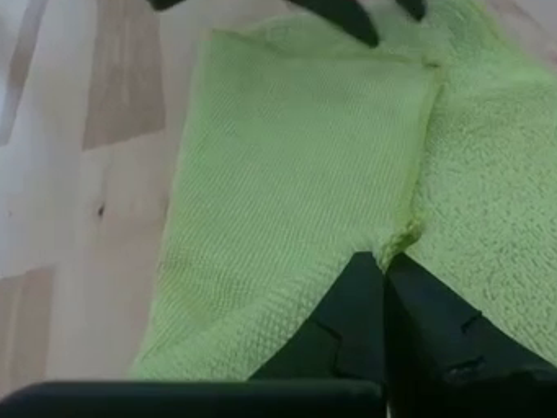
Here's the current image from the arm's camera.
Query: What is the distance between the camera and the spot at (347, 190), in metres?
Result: The spot at (347, 190) sits about 0.225 m away.
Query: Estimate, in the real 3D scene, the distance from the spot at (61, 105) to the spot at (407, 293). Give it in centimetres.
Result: It comes to 29.0 cm.
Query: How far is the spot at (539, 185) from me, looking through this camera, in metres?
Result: Its depth is about 0.211 m.
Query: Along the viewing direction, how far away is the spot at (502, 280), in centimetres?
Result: Approximately 18.7 cm.
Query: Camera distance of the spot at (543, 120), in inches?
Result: The camera is 9.3 in from the spot at (543, 120).
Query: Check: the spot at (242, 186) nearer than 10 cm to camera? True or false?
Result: False.
